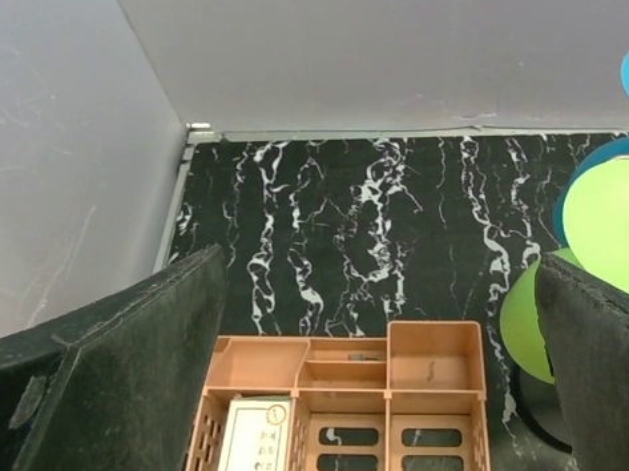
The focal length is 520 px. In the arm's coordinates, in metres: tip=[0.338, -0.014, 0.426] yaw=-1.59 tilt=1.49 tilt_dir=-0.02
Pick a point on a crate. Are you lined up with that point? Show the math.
Crate: pixel (410, 461)
Spot straight below the gripper: (385, 459)
Gap right in the image ≈ 0.023 m
Gap up in the image ≈ 0.011 m
Image right, in the arm's axes = (cos(yaw), sin(yaw)) = (cos(-1.59), sin(-1.59)) = (-0.019, -1.000)
Image up, in the arm's axes = (-sin(yaw), cos(yaw)) = (1.000, -0.019)
Move = gap right × image right + gap up × image up = 0.023 × (-0.019, -1.000) + 0.011 × (1.000, -0.019) = (0.011, -0.023) m
New position = tip + move = (0.338, -0.014) + (0.011, -0.023) = (0.349, -0.037) m
Length of the move = √(0.011² + (-0.023)²) = 0.025 m
Lined up (within 0.02 m)? 0.025 ≥ 0.02, so no
